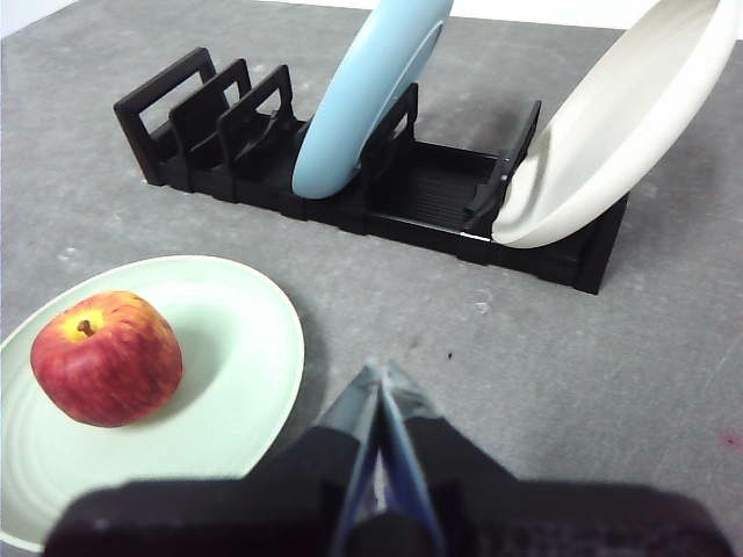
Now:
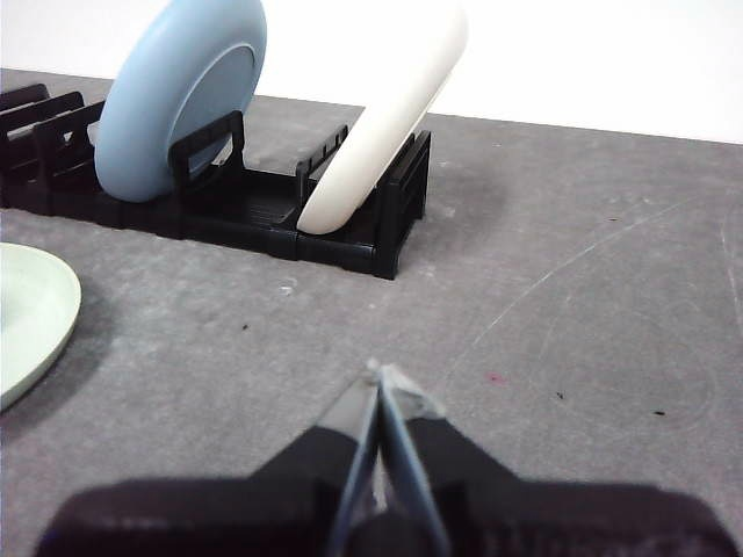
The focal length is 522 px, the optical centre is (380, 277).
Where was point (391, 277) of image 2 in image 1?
[595, 291]
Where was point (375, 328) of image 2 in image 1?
[587, 364]
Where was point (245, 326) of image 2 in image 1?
[450, 355]
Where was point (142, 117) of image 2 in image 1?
[344, 139]
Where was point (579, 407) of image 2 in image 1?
out of view
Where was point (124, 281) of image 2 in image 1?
[323, 291]
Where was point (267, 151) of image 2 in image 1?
[427, 102]
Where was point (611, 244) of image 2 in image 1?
out of view
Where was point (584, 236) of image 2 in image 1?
out of view
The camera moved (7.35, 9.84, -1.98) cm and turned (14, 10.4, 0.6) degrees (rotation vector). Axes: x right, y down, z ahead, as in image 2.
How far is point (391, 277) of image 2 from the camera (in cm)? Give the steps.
In image 1: (595, 291)
Lens distortion: small
Corrected for the turn = (595, 291) rotated by (-14, -10.4, -0.6) degrees = (497, 416)
Shift in y = 416 - 277 = 139 px
Pixels from centre = 416 - 277 = 139 px
Depth = (focal length × move down - pixels from centre × move ahead) / shift = (522 × 9.84 - 139 × (-1.98)) / 139 = (5136.48 - (-275.22)) / 139 = 5411.7 / 139 = 38.9 cm
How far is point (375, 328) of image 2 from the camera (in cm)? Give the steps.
In image 1: (587, 364)
Lens distortion: small
Corrected for the turn = (587, 364) rotated by (-14, -10.4, -0.6) degrees = (495, 493)
Shift in y = 493 - 328 = 165 px
Pixels from centre = 493 - 277 = 216 px
Depth = (focal length × move down - pixels from centre × move ahead) / shift = (522 × 9.84 - 216 × (-1.98)) / 165 = (5136.48 - (-427.68)) / 165 = 5564.16 / 165 = 33.7 cm
